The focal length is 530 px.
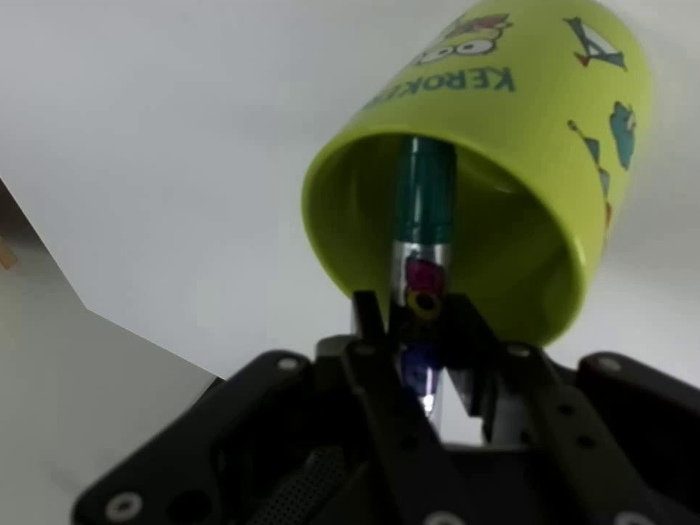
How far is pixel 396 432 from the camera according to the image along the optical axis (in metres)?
0.092

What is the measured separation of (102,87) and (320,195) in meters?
0.259

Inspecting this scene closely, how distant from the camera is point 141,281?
546 mm

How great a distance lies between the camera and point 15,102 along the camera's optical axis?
1.409 feet

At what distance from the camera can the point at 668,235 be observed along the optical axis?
0.725ft

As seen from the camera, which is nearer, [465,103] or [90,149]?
[465,103]

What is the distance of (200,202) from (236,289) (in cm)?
9.3

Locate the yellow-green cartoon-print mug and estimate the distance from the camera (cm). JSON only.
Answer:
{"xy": [526, 125], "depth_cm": 13.2}

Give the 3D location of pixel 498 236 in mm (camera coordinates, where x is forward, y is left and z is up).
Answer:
(207, -56, 10)

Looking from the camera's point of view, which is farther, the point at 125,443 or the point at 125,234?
the point at 125,443

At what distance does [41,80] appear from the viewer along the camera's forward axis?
38.5 centimetres

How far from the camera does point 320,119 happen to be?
0.273 meters

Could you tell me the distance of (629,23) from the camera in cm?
18.0

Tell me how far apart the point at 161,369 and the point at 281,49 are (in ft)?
2.851

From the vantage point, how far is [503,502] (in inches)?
3.36

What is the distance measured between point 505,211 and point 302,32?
122mm

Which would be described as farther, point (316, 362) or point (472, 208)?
point (472, 208)

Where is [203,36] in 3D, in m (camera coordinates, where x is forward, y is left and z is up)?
(0.275, 0.077, 0.118)

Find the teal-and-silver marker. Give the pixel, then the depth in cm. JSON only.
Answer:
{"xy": [422, 252], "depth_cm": 15.5}
